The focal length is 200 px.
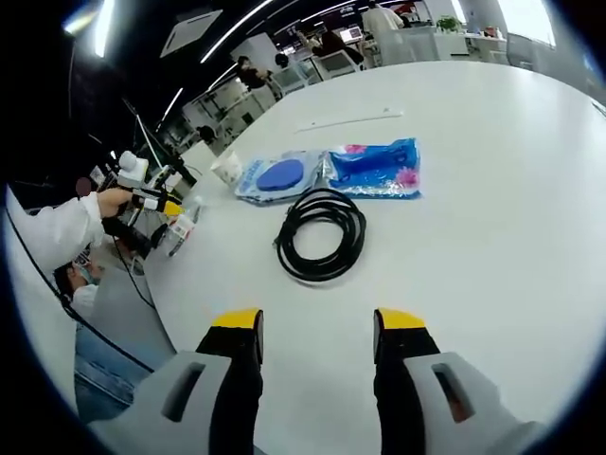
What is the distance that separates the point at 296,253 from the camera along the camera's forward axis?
0.232 meters

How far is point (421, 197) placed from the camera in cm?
20.9

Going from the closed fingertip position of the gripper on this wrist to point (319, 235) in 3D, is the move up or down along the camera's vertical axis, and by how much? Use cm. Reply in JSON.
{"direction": "up", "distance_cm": 3.8}

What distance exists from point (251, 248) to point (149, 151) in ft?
2.040

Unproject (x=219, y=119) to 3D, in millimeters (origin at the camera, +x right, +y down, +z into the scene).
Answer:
(-2457, -2659, 4342)

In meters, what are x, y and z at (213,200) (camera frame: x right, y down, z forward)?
(-0.268, -0.057, 0.492)

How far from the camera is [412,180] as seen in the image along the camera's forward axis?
0.220 m

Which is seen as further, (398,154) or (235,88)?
(235,88)

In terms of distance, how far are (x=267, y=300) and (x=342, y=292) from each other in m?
0.092

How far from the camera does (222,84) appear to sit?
4.016 meters

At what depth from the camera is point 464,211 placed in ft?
0.560

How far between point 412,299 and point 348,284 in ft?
0.212

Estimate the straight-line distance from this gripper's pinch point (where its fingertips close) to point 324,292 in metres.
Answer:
0.071

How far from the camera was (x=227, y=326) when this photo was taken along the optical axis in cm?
8.1

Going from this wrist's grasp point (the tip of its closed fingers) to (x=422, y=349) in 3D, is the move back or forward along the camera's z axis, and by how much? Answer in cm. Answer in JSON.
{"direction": "back", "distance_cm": 6.7}

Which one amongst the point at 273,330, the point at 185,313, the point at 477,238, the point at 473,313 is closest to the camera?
the point at 473,313

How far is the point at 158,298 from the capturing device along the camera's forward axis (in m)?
0.346

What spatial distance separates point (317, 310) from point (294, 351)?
5.0 centimetres

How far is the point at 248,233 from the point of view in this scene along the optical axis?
0.319m

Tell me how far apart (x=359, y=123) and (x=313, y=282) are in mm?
343

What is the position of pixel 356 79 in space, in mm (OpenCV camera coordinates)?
(180, -590, 664)

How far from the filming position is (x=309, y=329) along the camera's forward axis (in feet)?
0.580

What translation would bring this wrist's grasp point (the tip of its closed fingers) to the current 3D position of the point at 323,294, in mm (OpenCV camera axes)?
(-1, 19, 68)

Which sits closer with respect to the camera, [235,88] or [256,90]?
[256,90]

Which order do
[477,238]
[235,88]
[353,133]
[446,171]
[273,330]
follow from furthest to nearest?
1. [235,88]
2. [353,133]
3. [446,171]
4. [273,330]
5. [477,238]

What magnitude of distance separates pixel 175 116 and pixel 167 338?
5703mm

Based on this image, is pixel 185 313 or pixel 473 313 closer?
pixel 473 313
